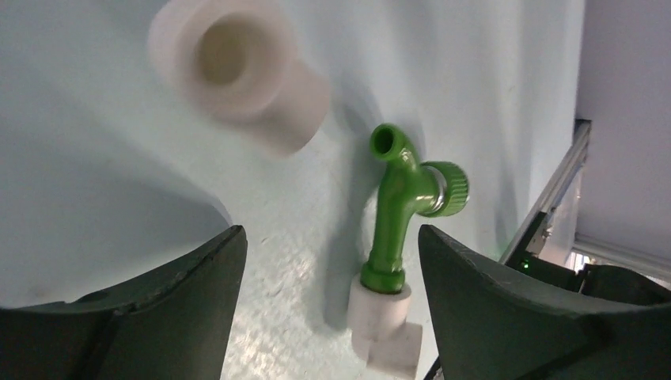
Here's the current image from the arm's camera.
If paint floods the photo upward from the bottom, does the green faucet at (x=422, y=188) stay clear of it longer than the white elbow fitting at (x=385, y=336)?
yes

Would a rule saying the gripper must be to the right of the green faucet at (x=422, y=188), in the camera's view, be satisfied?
no

